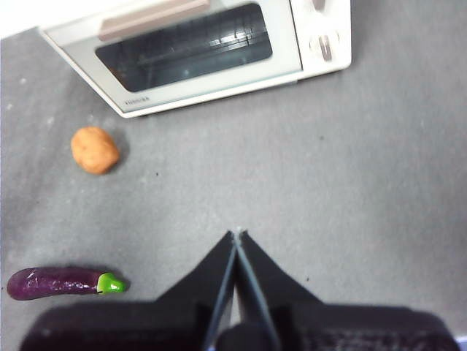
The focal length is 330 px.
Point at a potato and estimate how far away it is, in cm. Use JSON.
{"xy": [95, 151], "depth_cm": 48.5}
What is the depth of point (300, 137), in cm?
45.8
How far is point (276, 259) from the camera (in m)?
0.39
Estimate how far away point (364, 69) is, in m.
0.48
